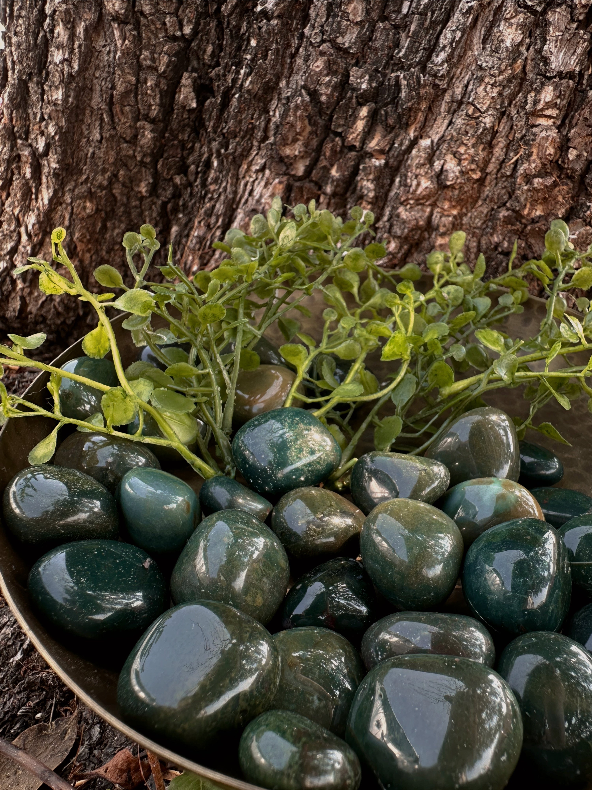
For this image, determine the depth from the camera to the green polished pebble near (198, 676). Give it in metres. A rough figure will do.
Approximately 0.18 m

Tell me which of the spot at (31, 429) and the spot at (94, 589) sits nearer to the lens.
The spot at (94, 589)

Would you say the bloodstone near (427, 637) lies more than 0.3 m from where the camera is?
No

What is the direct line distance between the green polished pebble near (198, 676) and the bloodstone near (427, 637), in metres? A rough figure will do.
Approximately 0.05 m

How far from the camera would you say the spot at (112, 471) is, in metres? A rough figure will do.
Approximately 0.24 m

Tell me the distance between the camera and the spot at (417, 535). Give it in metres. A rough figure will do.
Approximately 0.21 m

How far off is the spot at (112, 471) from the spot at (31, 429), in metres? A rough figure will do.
Approximately 0.03 m

